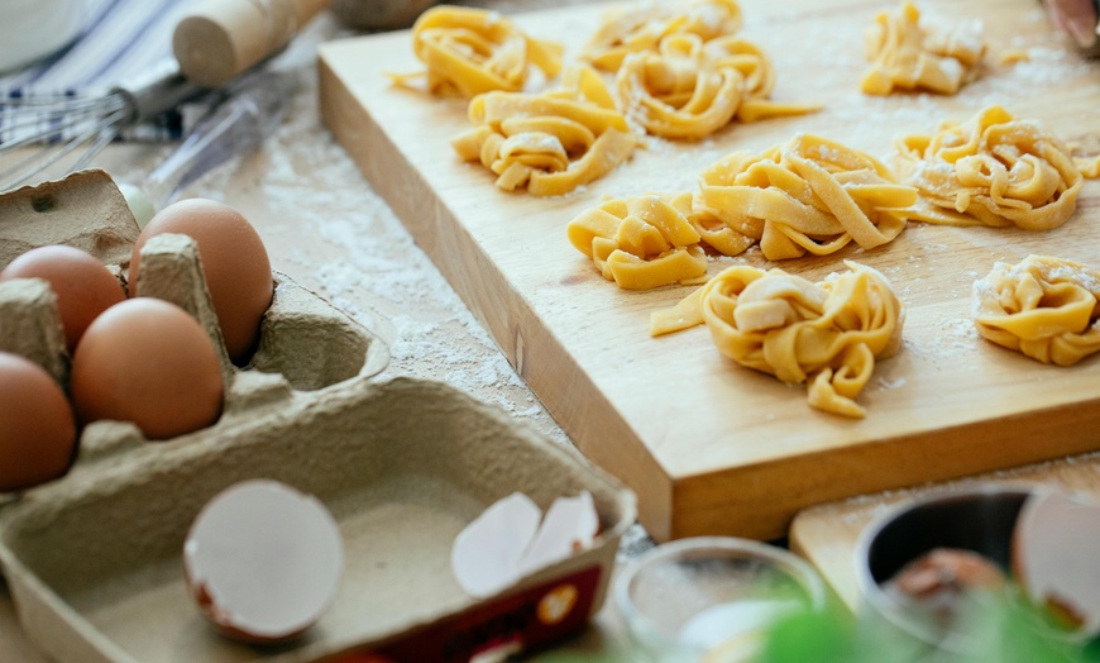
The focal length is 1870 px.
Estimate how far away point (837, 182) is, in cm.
68.5
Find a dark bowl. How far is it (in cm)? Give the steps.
Pixel: (927, 534)
Opposite edges: (870, 609), (1018, 485)
Span in pixels = √((1018 − 870)² + (609 − 485)²) = 193 px
Actual span ≈ 5.1 cm
Distance from the camera = focal length × actual span / span in pixels = 1870 × 5.1 / 193 = 49.4 cm
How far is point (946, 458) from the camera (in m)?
0.592
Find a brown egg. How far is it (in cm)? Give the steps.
Pixel: (220, 266)
Opposite edges: (181, 201), (258, 337)
Span in pixels = √((258 − 181)² + (337 − 201)²) = 156 px
Actual span ≈ 5.0 cm
Distance from the camera = focal length × actual span / span in pixels = 1870 × 5.0 / 156 = 59.9 cm
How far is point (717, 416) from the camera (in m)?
0.591
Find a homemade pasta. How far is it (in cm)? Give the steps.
Pixel: (799, 327)
Opposite edges: (653, 314), (898, 344)
Span in pixels = √((898 − 653)² + (344 − 314)²) = 247 px
Actual span ≈ 8.0 cm
Distance from the camera = focal length × actual span / span in pixels = 1870 × 8.0 / 247 = 60.6 cm
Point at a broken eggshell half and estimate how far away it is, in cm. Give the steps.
Pixel: (263, 561)
Opposite edges: (261, 643), (266, 480)
Span in pixels = √((266 − 261)² + (643 − 480)²) = 163 px
Actual span ≈ 4.4 cm
Distance from the camera = focal length × actual span / span in pixels = 1870 × 4.4 / 163 = 50.5 cm
